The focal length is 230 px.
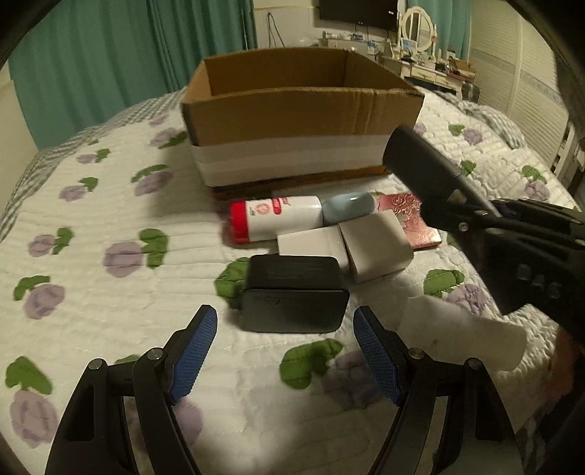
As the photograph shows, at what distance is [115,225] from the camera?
0.617 ft

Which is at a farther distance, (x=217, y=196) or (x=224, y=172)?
(x=217, y=196)

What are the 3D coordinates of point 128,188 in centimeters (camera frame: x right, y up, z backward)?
(-19.4, 7.7, -22.5)

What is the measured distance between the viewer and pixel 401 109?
0.495 feet

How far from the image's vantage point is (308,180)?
8.53 inches

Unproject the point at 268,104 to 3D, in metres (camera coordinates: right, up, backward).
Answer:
(-0.011, 0.103, -0.135)

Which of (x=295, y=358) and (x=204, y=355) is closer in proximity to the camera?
(x=204, y=355)

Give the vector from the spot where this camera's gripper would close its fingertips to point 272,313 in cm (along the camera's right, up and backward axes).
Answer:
(-0.7, -0.5, -0.5)

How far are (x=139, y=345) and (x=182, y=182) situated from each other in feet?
0.589

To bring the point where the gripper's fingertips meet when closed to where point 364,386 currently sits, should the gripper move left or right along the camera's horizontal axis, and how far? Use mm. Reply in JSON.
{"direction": "right", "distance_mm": 51}

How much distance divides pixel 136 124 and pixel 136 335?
0.402 m

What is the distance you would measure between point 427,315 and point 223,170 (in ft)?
0.669

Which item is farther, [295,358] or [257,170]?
[257,170]

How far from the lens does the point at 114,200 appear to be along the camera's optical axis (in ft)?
0.694

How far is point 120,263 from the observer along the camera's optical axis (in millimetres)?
161

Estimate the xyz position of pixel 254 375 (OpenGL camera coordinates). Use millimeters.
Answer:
(-18, -78, -124)

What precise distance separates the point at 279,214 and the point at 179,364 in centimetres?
13.7

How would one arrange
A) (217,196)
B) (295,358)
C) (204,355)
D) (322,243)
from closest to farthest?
(204,355) → (295,358) → (322,243) → (217,196)

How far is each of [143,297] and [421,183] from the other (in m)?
0.215

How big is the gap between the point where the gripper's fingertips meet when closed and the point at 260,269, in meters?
0.030

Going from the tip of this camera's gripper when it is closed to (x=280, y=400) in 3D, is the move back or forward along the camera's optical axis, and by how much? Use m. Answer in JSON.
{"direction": "back", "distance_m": 0.019}

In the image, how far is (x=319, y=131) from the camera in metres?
0.162

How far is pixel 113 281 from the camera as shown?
0.486 feet

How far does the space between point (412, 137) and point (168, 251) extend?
0.210 metres

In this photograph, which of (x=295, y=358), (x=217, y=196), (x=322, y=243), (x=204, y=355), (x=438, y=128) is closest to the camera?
(x=204, y=355)

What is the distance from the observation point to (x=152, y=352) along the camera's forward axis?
0.237 ft

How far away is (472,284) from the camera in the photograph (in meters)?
0.147
